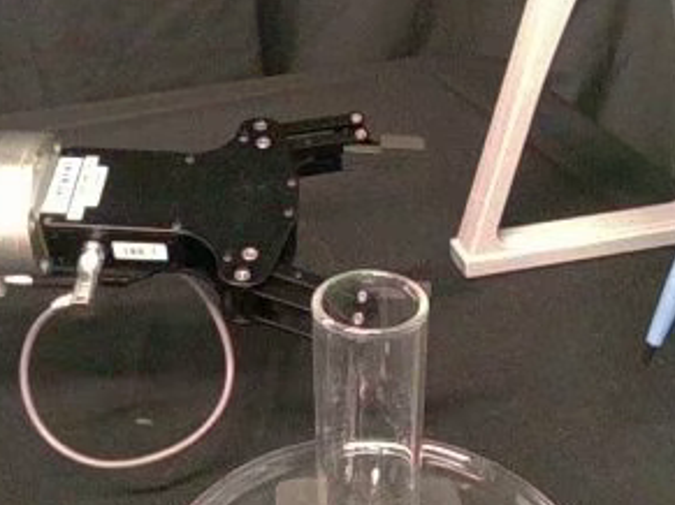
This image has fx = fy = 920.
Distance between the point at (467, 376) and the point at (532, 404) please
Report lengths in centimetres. 3.4
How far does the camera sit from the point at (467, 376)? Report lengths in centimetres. 44.2
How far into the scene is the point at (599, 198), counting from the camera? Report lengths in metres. 0.581
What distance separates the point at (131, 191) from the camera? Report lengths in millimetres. 351
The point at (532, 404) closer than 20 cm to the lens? No.
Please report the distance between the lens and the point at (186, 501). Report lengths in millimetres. 369
